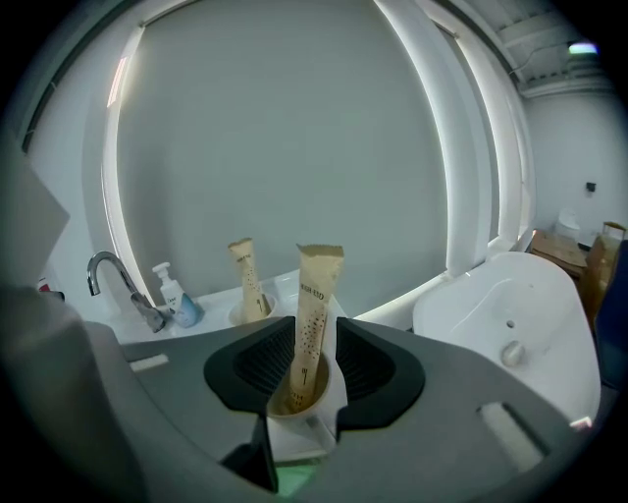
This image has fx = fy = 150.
The surface at 282,241 or the paper-wrapped toothbrush at 316,296, which one's closer?
A) the paper-wrapped toothbrush at 316,296 B) the surface at 282,241
=> A) the paper-wrapped toothbrush at 316,296
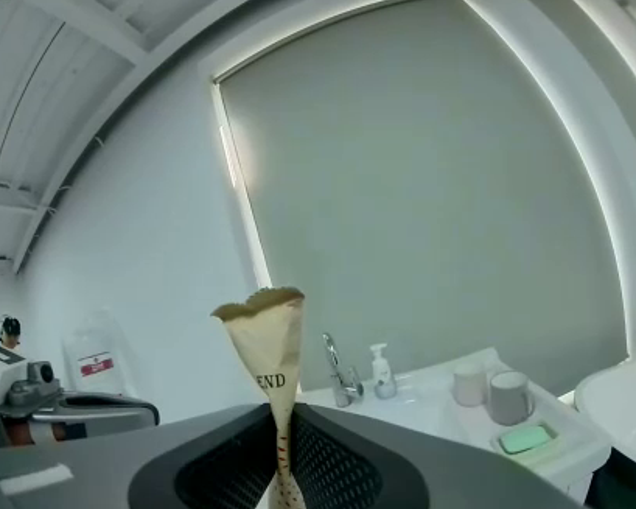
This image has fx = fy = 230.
The packet at 271,369 or the surface at 156,147, which one's closer?
A) the surface at 156,147 B) the packet at 271,369
=> B) the packet at 271,369
